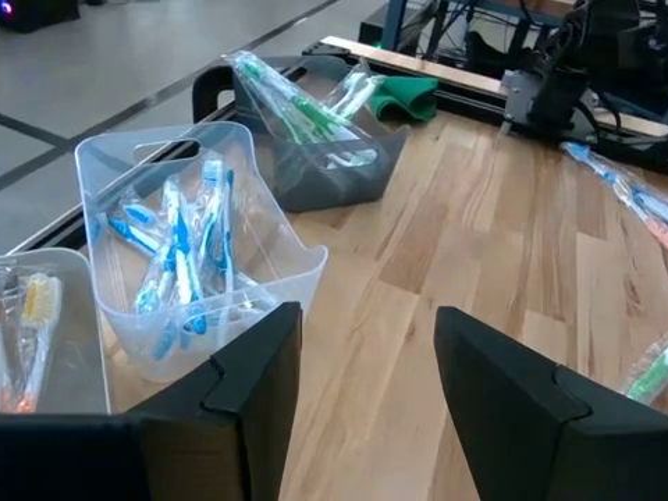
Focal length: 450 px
- pixel x=141, y=387 depth (from camera): 29.3 centimeters
- camera range to pixel x=322, y=248: 29.6 centimeters
- depth at pixel x=448, y=418: 30.5 centimeters
- distance between pixel x=448, y=418 and pixel x=558, y=135: 46.9 centimeters
